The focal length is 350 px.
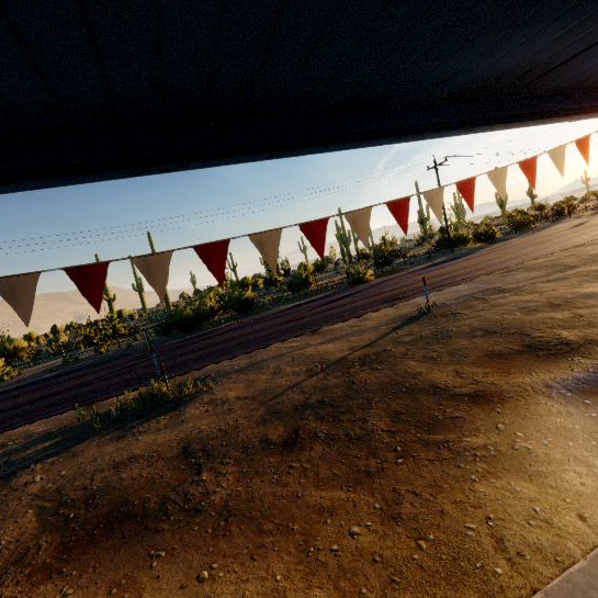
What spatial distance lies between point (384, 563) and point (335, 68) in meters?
4.29

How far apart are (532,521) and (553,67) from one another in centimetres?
461

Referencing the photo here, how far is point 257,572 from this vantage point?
3455 mm

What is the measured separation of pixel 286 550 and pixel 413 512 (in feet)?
4.55

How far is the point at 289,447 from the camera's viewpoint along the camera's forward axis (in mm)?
5563

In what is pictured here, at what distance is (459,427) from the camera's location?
503cm

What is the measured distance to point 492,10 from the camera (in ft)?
7.94

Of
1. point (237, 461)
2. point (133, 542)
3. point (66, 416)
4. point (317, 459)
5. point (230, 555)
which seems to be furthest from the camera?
point (66, 416)

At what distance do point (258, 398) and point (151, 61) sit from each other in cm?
663

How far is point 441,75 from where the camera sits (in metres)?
3.25

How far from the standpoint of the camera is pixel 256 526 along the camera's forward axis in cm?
408

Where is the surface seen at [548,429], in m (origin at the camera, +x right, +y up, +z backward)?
(3.27, -1.72, -4.58)

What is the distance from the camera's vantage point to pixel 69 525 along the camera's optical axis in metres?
4.88

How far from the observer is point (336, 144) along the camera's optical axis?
357 centimetres

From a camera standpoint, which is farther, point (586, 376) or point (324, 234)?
point (586, 376)

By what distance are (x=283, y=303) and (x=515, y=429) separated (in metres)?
19.7

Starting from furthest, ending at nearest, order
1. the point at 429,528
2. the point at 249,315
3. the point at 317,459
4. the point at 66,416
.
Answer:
1. the point at 249,315
2. the point at 66,416
3. the point at 317,459
4. the point at 429,528

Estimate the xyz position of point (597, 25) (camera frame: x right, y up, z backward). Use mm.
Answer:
(2564, 2343, -2997)

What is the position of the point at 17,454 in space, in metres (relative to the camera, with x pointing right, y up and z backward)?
(-6.22, -3.44, -7.79)

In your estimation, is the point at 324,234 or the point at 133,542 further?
the point at 133,542

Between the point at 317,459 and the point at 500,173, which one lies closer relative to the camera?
the point at 500,173

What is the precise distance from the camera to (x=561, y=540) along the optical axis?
309 centimetres

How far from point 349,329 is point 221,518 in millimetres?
7938
